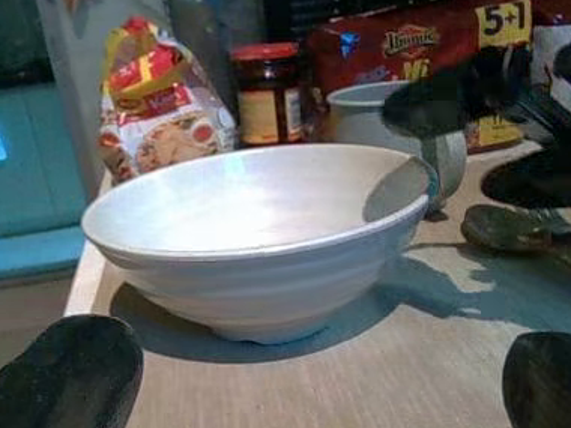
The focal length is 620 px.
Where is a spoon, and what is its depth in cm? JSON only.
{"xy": [490, 226], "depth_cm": 35.8}
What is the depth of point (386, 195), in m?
0.307
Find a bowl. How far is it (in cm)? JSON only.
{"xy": [232, 233], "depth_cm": 34.6}
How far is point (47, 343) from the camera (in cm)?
8.4
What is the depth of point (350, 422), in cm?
22.9
